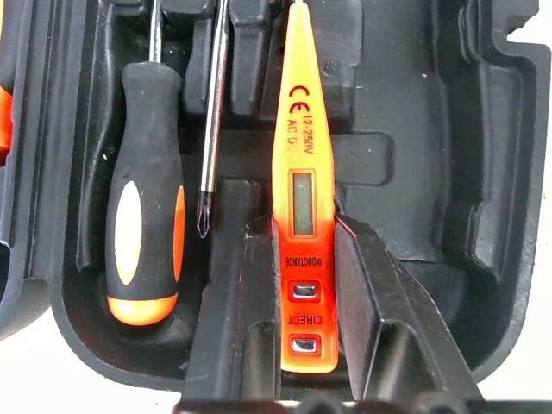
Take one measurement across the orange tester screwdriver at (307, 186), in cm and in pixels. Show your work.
Real size ≈ 1.7 cm
Edges: (273, 187), (334, 186)
Apparent size = √((334 - 273)² + (187 - 186)²) = 61 px
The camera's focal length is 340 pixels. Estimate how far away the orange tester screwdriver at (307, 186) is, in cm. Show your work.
Depth = focal length × real size / apparent size = 340 × 1.7 / 61 = 9.5 cm
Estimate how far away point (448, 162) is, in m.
0.114
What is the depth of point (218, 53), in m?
0.104
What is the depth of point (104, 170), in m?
0.102
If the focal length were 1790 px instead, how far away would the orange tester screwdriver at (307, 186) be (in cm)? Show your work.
Depth = focal length × real size / apparent size = 1790 × 1.7 / 61 = 49.9 cm
